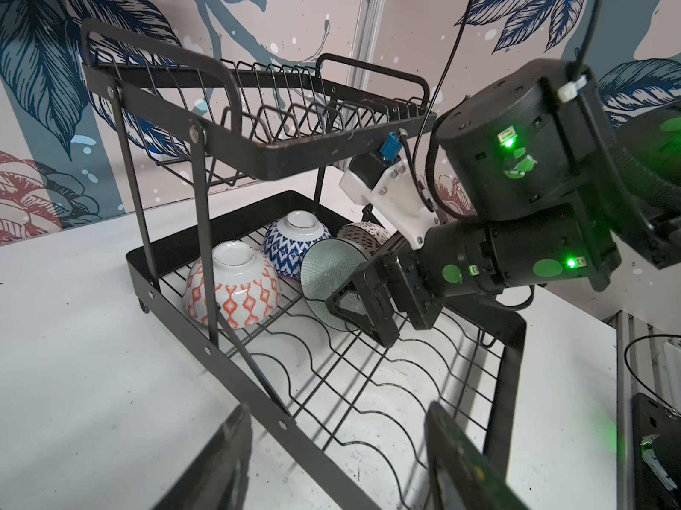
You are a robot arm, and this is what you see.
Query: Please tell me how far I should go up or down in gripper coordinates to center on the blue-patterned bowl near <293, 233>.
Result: down by 0.078 m
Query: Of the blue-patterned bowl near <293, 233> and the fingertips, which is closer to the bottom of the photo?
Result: the fingertips
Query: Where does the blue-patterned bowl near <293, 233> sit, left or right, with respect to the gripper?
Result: left
